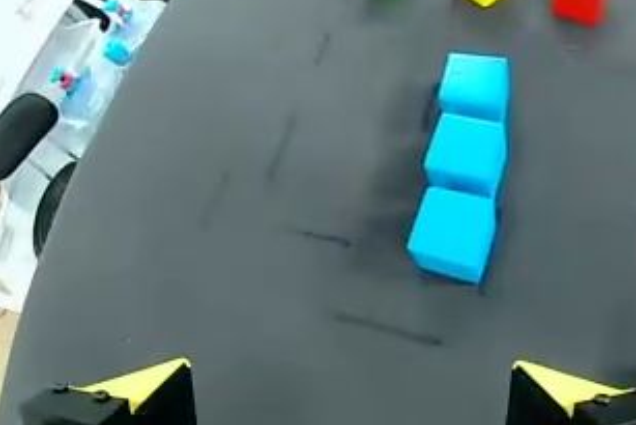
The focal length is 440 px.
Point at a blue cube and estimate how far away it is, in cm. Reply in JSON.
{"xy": [450, 239], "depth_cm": 17.4}
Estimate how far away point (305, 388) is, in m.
0.199
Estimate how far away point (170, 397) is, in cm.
9.1
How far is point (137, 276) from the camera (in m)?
0.262
